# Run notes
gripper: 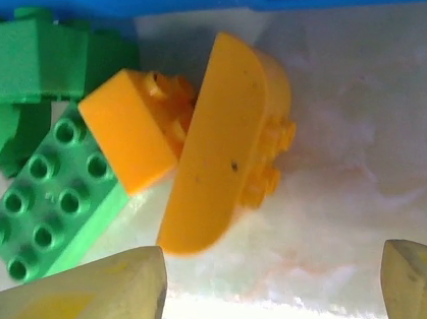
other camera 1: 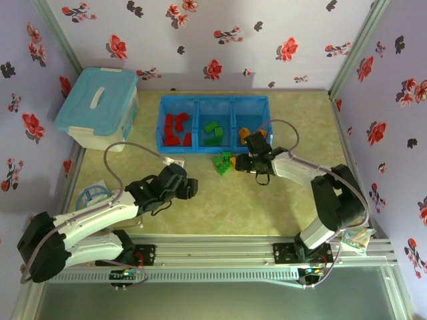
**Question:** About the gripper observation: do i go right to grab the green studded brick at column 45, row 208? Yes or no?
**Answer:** No.

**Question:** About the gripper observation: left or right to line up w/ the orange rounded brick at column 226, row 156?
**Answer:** Left.

